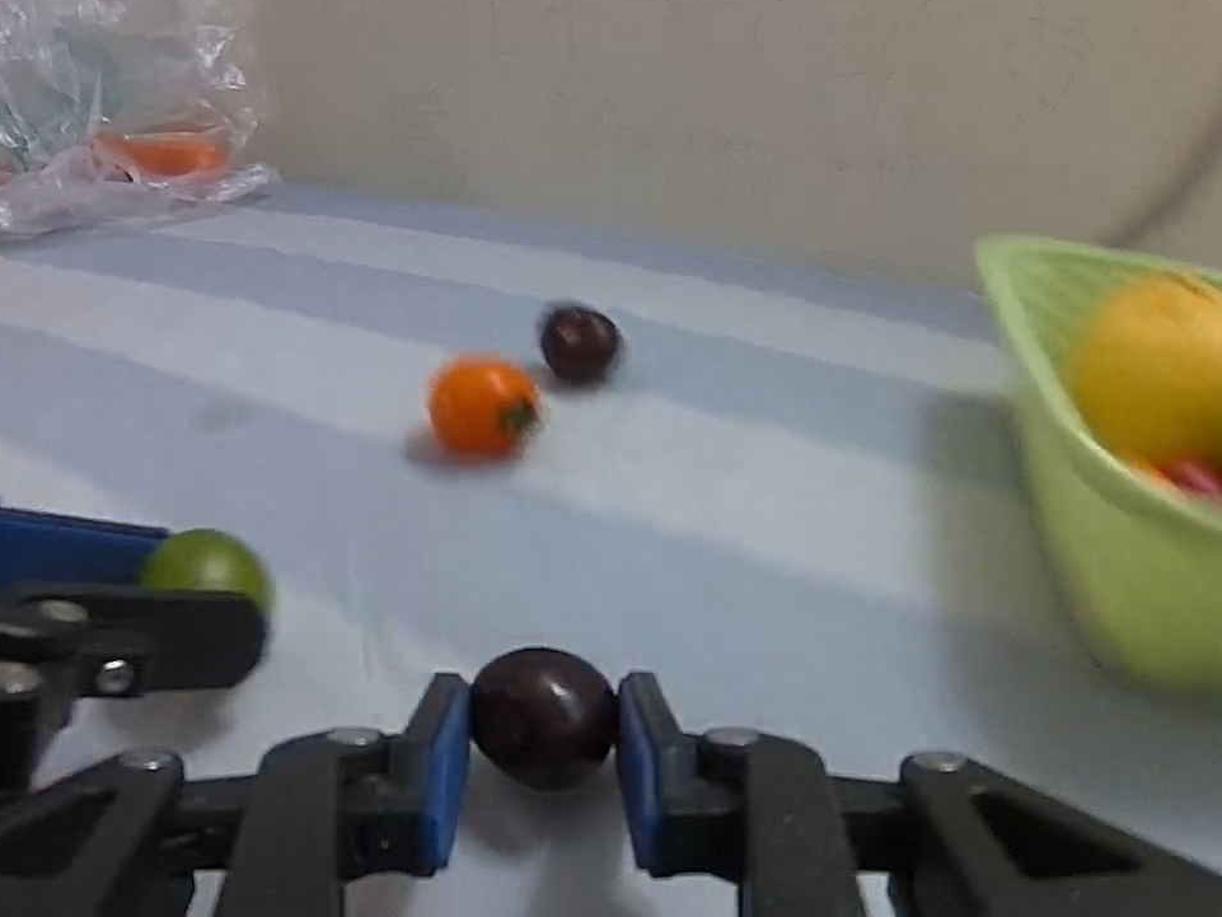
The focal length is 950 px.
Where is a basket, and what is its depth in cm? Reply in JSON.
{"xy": [1185, 594], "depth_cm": 15.1}
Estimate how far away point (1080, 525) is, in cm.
17.7
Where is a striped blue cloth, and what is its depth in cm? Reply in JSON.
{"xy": [790, 519], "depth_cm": 23.2}
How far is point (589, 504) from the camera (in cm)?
24.0
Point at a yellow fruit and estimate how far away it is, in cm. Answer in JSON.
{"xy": [1171, 364], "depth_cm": 19.8}
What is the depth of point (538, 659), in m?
0.141
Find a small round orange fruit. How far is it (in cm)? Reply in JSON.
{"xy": [486, 405], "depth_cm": 24.9}
